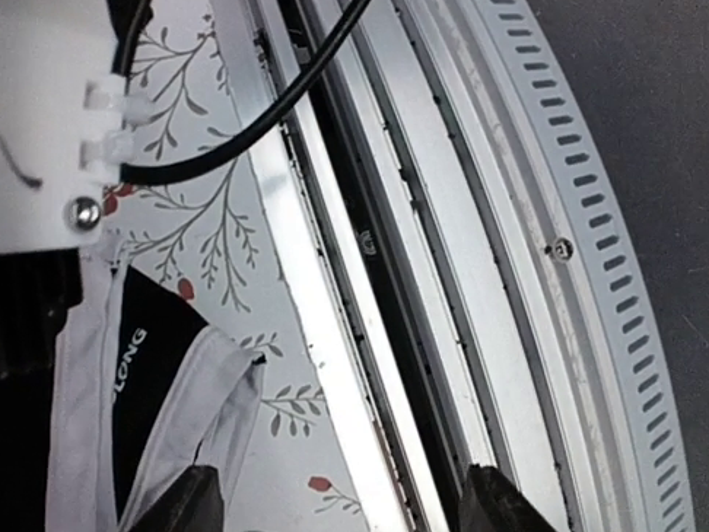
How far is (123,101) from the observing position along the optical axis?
0.09 m

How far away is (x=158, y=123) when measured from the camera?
0.18 metres

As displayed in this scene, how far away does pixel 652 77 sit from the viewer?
26.8 centimetres

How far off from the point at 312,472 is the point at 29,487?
0.341 feet

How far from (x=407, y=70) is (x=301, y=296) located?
0.379ft

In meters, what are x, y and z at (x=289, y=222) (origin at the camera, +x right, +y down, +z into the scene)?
(-0.025, -0.017, 0.191)

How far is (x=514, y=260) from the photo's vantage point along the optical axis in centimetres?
21.1

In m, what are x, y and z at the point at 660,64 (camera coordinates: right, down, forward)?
(0.208, -0.133, 0.274)

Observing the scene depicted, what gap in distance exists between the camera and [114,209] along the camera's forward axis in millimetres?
171

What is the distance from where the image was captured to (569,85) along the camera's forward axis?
24.2cm

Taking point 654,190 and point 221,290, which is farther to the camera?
point 654,190

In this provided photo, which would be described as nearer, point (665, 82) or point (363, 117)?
point (363, 117)

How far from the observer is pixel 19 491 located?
0.14 metres

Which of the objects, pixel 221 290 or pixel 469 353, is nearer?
pixel 221 290

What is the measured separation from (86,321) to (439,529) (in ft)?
0.53

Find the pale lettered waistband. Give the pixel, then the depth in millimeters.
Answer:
(85,451), 138 millimeters

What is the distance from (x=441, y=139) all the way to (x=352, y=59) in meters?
0.05

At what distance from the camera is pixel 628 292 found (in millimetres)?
227
